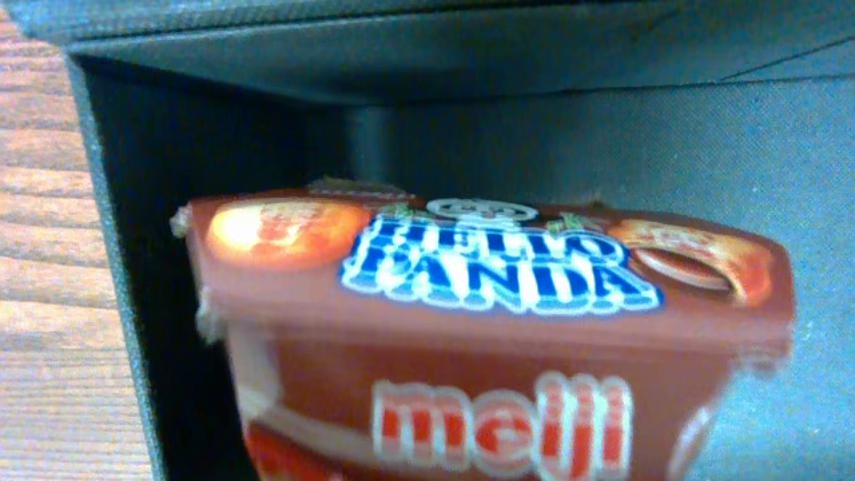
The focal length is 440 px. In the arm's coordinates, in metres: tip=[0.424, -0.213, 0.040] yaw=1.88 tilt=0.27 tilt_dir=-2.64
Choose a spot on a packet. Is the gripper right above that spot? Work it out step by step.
Packet: pixel (521, 365)
Spot straight below the gripper: (436, 319)
Gap right in the image: about 0.014 m
Gap up in the image: about 0.027 m (as if seen from straight overhead; perspective puts the point's pixel below the landing spot)
Image right, in the arm's axes = (cos(yaw), sin(yaw)) = (cos(1.88), sin(1.88)) = (-0.304, 0.953)
Image up, in the arm's axes = (-sin(yaw), cos(yaw)) = (-0.953, -0.304)
Move = gap right * image right + gap up * image up = 0.014 * (-0.304, 0.953) + 0.027 * (-0.953, -0.304) = (-0.030, 0.005) m
New position = tip + move = (0.424, -0.213) + (-0.030, 0.005) = (0.394, -0.208) m
Length of the move = sqrt((-0.030)^2 + 0.005^2) = 0.030 m
Lined up (within 0.02 m)? 0.030 >= 0.02, so no
